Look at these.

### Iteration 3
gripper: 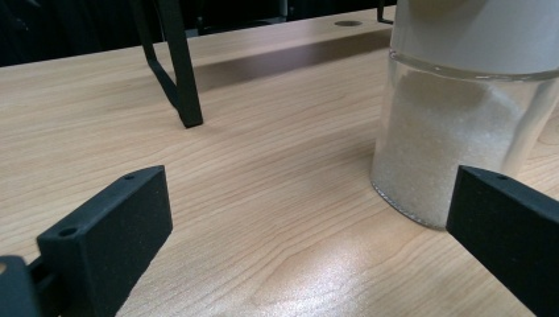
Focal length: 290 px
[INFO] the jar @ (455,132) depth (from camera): 14.7 centimetres
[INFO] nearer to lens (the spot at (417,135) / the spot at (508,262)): the spot at (508,262)
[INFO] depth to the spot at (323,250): 17.3 centimetres
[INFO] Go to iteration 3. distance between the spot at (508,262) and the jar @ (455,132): 9.0 centimetres

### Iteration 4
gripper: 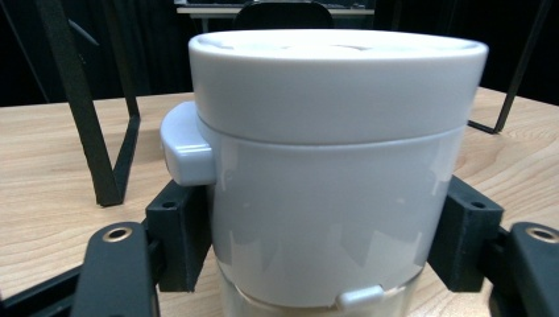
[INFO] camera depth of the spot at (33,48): 105.7 centimetres
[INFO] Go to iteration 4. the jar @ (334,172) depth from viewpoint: 5.4 centimetres
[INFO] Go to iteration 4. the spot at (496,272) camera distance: 6.7 centimetres
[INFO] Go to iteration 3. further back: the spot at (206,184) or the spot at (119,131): the spot at (119,131)
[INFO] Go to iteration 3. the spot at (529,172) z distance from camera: 22.2 centimetres
